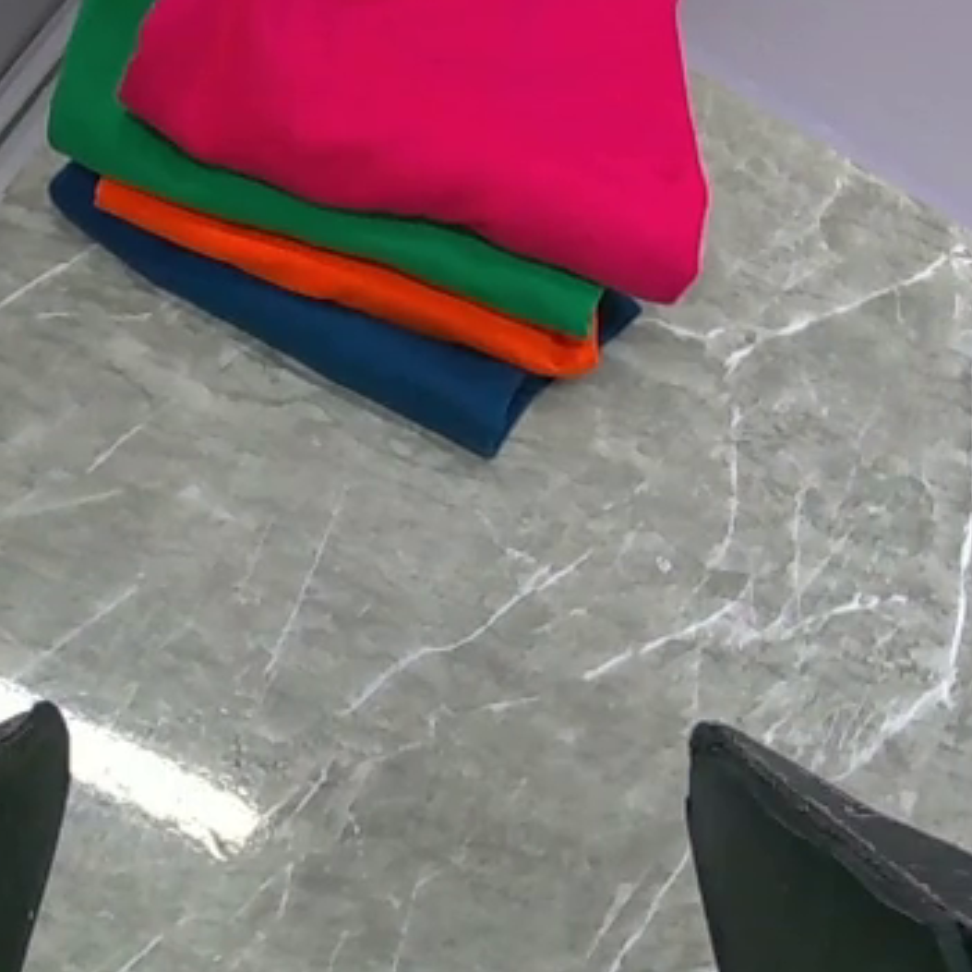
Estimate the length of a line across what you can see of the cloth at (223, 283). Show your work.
Physical span ≈ 20.9 cm
Endpoints: (55, 207), (516, 418)
Apparent span = √((516 − 55)² + (418 − 207)²) = 507 px
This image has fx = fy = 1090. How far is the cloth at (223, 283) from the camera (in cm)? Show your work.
Depth = focal length × physical span ÷ apparent span = 1090 × 20.9 ÷ 507 = 44.9 cm
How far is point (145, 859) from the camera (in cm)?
39.1
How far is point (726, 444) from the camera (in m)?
0.505
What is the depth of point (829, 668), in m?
0.483
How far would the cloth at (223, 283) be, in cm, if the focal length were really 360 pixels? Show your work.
Depth = focal length × physical span ÷ apparent span = 360 × 20.9 ÷ 507 = 14.8 cm
